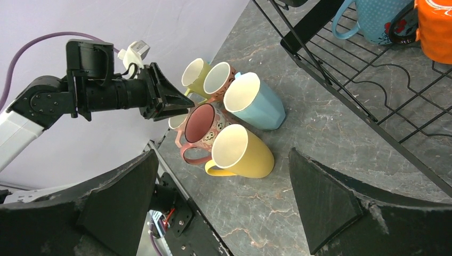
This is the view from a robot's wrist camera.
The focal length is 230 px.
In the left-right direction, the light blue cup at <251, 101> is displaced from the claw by 1.8 in to the right.
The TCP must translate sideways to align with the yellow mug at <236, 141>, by 0.9 in to the right.
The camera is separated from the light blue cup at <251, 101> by 15.2 in.
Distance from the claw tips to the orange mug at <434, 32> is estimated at 11.8 in.
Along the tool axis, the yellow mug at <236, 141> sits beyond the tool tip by 6.3 in.
